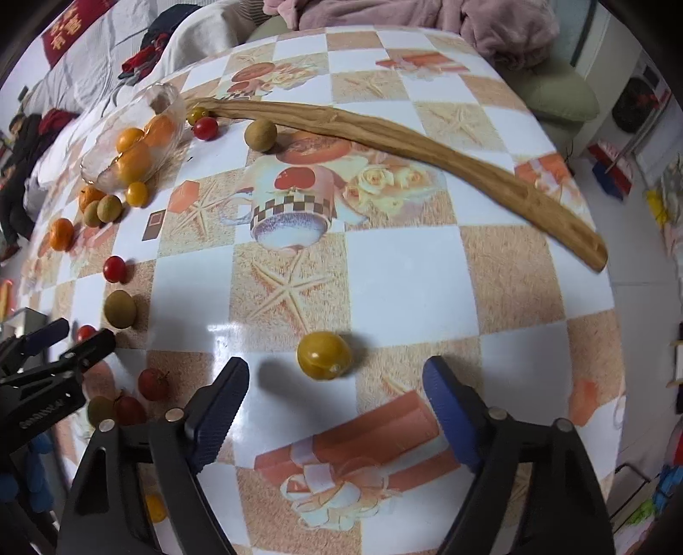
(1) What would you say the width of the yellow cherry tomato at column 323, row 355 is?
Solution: I'd put it at 24 millimetres.
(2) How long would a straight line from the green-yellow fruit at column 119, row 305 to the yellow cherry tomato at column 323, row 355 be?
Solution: About 135 millimetres, straight-line.
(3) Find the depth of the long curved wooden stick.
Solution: Somewhere near 126 millimetres.
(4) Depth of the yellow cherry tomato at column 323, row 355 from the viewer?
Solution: I'd say 107 millimetres.
